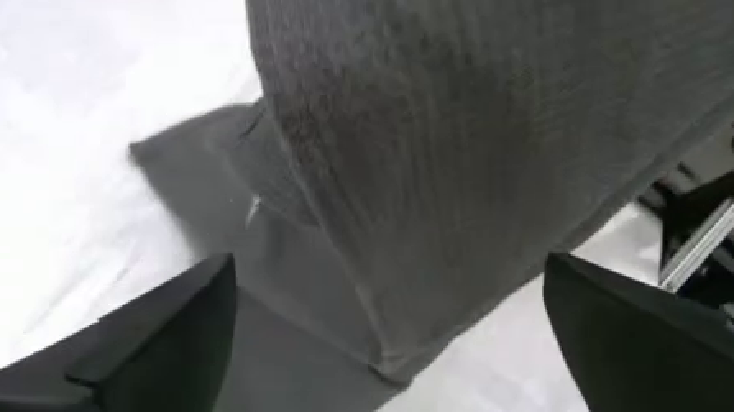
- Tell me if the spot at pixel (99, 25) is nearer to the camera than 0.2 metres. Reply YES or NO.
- NO.
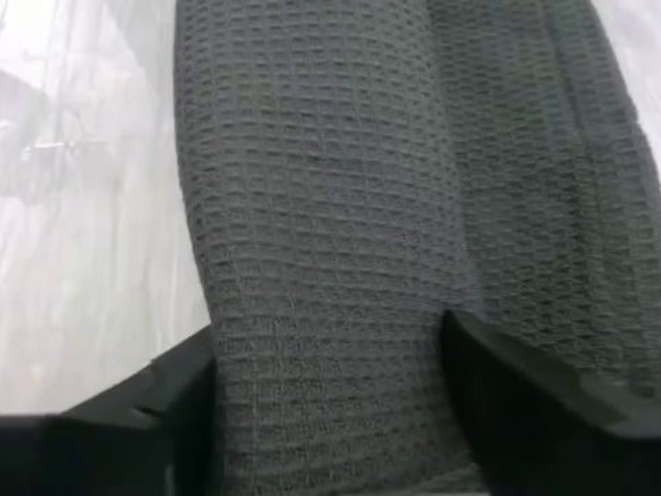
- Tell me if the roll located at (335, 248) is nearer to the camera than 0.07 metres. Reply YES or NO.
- NO.
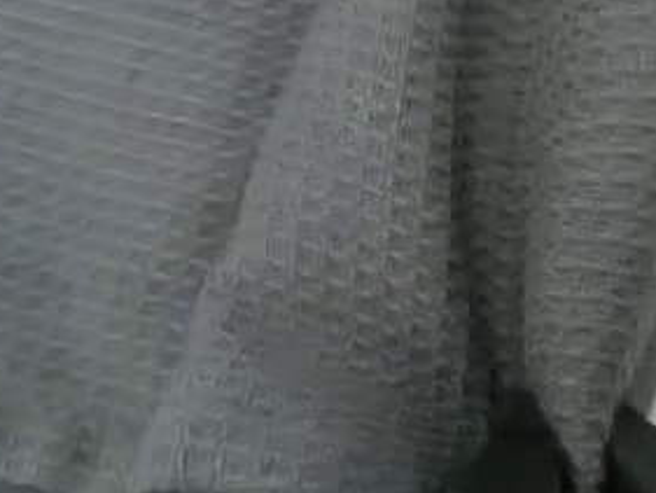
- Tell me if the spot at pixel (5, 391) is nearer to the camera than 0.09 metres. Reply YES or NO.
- NO.
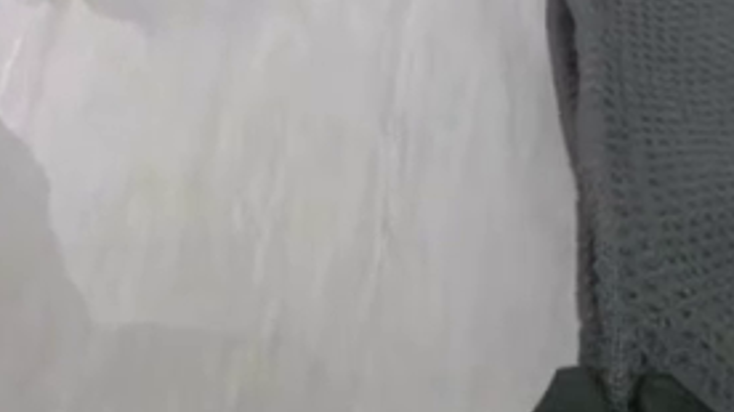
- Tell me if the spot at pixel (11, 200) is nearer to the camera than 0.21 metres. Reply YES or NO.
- NO.
